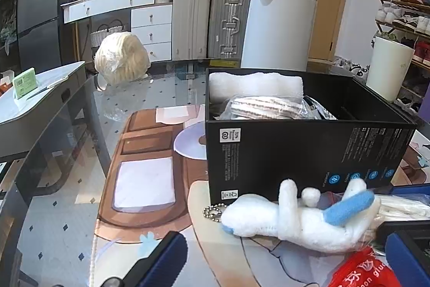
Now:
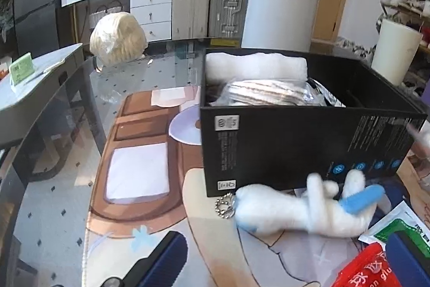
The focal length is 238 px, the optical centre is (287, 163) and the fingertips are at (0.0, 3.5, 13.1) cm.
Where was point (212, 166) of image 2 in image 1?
[216, 176]
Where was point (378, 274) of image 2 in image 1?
[371, 271]
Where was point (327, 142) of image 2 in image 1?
[322, 153]
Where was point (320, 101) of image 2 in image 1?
[315, 115]
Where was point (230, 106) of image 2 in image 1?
[233, 120]
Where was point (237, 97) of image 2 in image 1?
[239, 113]
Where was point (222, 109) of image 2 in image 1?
[226, 123]
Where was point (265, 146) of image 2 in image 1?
[265, 157]
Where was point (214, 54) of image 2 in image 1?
[216, 74]
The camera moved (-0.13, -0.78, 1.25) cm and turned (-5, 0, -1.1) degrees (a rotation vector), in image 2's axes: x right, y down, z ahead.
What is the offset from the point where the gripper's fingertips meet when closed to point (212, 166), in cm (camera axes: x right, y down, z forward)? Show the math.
Same point in image 1: (216, 176)
Lens distortion: small
Corrected for the turn = (216, 176) rotated by (5, 0, 1.1) degrees = (216, 154)
Shift in y = 154 - 166 = -12 px
Pixels from centre = 154 - 163 = -9 px
Depth = (focal length * move down - pixels from centre * move ahead) / shift = (238 * (-0.78) - (-9) * 1.25) / (-12) = (-185.64 - (-11.25)) / (-12) = -174.39 / (-12) = 14.5 cm
Right of the camera: about -4.8 cm
Down from the camera: about 0.2 cm
From the fingertips = (right, down, depth) - fingertips = (-4.8, 0.2, 14.5) - (0.0, 3.5, 13.1) = (-4.8, -3.3, 1.4) cm
Is that point where the fingertips would close? no
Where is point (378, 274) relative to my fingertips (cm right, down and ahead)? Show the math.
Same point in image 1: (371, 271)
Lens distortion: large, but it mostly cancels out here
Corrected for the turn = (371, 271) rotated by (5, 0, 1.1) degrees = (366, 248)
Shift in y = 248 - 274 = -26 px
Pixels from centre = 248 - 163 = 85 px
Depth = (focal length * move down - pixels from centre * move ahead) / shift = (238 * (-0.78) - 85 * 1.25) / (-26) = (-185.64 - 106.25) / (-26) = -291.89 / (-26) = 11.2 cm
Right of the camera: about 4.9 cm
Down from the camera: about 6.0 cm
From the fingertips = (right, down, depth) - fingertips = (4.9, 6.0, 11.2) - (0.0, 3.5, 13.1) = (4.9, 2.5, -1.9) cm
Is that point where the fingertips would close? no
